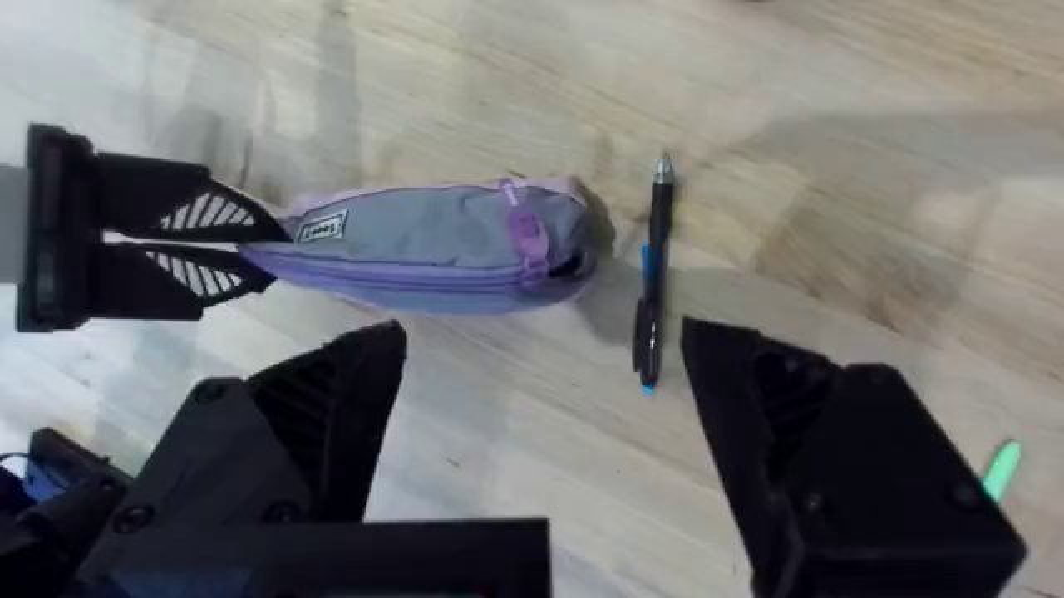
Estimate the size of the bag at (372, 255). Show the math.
Physical size ≈ 19.5 cm
Edge pixels: (254, 264), (589, 240)
Size in the image = √((589 - 254)² + (264 - 240)²) = 336 px
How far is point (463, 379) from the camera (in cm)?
43.0
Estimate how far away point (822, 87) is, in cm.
33.7
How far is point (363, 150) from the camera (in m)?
0.425
